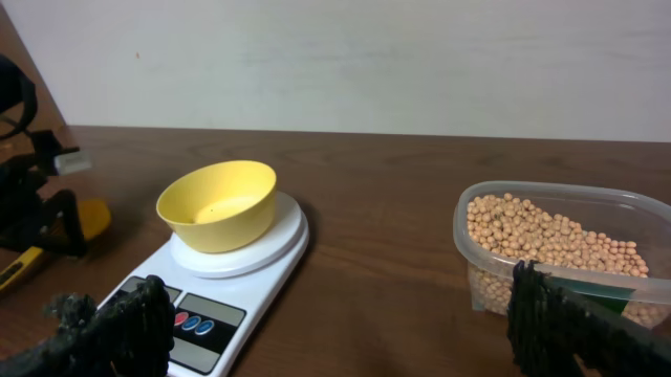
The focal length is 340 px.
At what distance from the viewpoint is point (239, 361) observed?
268 millimetres

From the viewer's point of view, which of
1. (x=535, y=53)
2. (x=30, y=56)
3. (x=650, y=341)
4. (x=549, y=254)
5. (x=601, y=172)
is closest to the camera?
(x=650, y=341)

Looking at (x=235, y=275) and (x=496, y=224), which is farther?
(x=235, y=275)

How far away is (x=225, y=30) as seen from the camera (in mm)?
621

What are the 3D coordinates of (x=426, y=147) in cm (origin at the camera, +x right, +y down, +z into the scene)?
(15.2, -6.4, 55.3)

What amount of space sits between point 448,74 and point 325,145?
0.760 ft

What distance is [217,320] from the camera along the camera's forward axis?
10.96 inches

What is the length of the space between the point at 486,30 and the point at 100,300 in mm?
588

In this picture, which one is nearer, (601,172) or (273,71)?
(601,172)

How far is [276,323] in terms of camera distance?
0.968ft

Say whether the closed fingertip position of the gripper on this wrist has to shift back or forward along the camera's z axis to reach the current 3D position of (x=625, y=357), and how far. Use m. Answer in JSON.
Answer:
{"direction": "back", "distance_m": 0.035}

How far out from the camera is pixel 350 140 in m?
0.61

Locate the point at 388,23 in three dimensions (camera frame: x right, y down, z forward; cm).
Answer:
(8.7, -25.3, 52.4)

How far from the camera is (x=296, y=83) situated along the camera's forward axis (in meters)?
0.63

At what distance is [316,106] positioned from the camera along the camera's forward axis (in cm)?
63.8

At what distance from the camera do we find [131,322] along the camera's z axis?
3.02 inches

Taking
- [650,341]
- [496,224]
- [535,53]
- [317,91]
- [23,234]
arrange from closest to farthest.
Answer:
[650,341] < [496,224] < [23,234] < [535,53] < [317,91]

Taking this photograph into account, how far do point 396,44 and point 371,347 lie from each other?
448 millimetres

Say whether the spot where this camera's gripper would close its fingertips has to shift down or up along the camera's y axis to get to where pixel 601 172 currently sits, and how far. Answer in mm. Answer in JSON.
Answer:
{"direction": "up", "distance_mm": 53}

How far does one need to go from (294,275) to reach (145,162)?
450 millimetres

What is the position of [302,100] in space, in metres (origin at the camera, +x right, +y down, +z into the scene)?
(-0.056, -0.163, 0.641)

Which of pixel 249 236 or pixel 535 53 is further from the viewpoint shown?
pixel 535 53

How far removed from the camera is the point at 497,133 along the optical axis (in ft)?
1.82

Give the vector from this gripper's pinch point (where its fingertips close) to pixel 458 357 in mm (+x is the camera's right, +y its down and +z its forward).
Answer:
(93, 92, 155)

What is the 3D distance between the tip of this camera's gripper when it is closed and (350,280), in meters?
0.24

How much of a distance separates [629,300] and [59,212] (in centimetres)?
48.3

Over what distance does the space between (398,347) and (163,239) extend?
311 mm
